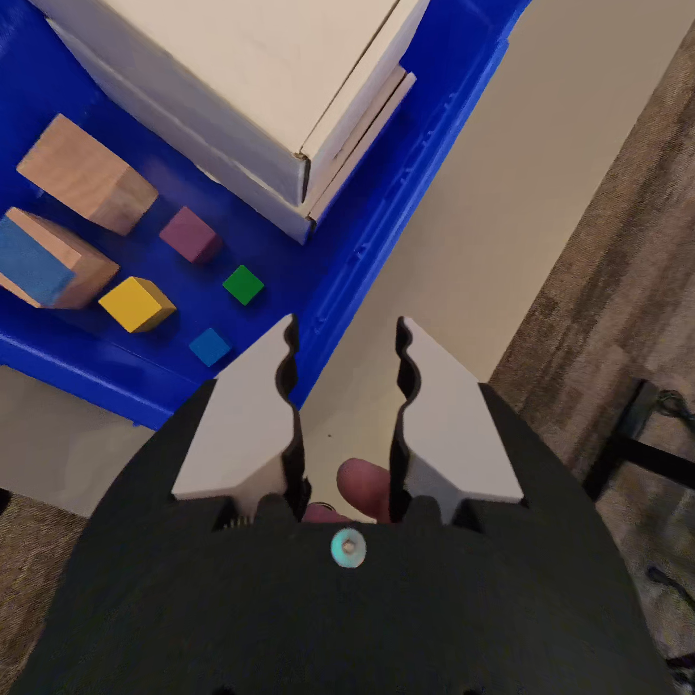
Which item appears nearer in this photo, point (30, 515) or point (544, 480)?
point (544, 480)

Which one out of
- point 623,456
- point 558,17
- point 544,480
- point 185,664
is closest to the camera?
point 185,664

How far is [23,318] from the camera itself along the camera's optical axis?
17.3 centimetres

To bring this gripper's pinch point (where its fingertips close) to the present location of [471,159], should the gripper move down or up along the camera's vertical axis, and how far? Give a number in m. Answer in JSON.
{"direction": "up", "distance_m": 0.141}

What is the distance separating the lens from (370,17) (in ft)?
0.374

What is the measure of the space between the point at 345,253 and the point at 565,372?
1240mm

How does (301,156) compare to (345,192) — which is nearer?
(301,156)

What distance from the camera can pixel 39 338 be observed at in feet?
0.547

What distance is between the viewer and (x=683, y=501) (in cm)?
131.1

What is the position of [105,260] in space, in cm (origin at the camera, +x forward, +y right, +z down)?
(18.5, -15.4, -5.5)

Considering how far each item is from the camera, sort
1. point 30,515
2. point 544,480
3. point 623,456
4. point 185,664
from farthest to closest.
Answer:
point 623,456 → point 30,515 → point 544,480 → point 185,664

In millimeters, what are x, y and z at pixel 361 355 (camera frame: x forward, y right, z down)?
(242, 12, 6)

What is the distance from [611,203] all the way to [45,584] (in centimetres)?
221.5

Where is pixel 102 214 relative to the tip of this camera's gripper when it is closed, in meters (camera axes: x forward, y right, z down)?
(0.016, -0.142, -0.062)

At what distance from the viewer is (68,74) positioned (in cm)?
16.9

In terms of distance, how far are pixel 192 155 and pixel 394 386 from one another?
0.218 metres

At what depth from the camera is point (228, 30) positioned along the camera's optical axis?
0.348 feet

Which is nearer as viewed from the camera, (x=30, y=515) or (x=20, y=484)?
(x=20, y=484)

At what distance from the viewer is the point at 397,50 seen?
5.30 inches

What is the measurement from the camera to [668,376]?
3.927ft

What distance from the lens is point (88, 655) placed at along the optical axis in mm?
39

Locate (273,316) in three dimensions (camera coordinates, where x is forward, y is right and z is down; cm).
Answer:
(22.4, -5.6, -2.4)

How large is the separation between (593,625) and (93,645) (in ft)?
0.237

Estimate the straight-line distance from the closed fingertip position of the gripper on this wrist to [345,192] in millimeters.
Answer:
122

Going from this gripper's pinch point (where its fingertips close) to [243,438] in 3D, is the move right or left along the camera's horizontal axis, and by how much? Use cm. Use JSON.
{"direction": "left", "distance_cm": 2.7}

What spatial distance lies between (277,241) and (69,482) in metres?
0.233

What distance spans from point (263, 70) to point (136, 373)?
180 millimetres
